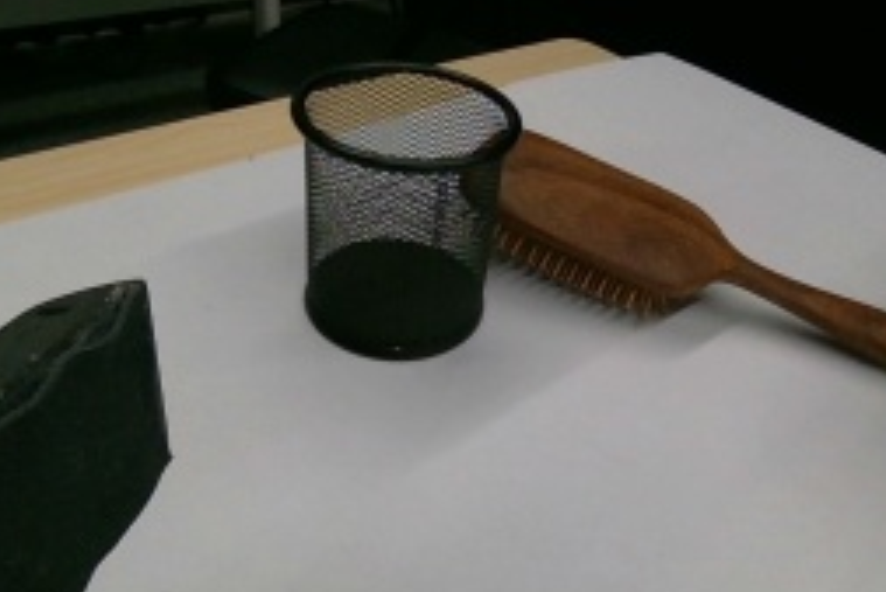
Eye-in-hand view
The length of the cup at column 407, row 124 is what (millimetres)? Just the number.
127
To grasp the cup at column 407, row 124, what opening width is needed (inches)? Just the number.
3.0
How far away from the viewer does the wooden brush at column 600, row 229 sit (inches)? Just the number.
13.9
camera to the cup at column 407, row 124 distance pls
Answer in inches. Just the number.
13.5
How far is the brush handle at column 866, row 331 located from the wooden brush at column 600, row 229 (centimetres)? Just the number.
13.3
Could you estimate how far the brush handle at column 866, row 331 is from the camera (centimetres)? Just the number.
35.4
